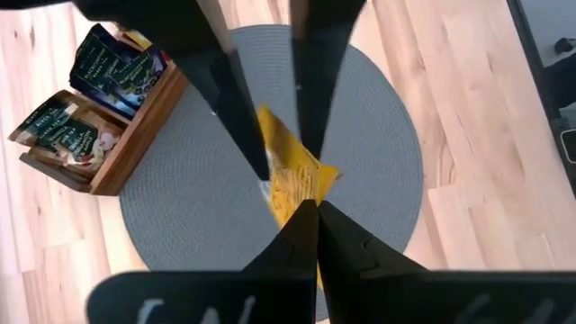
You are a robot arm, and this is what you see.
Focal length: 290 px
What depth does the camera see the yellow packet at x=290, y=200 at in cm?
12.7
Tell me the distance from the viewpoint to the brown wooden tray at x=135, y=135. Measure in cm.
31.4
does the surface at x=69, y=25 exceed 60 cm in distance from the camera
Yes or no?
no
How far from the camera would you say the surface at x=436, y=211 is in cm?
36.6
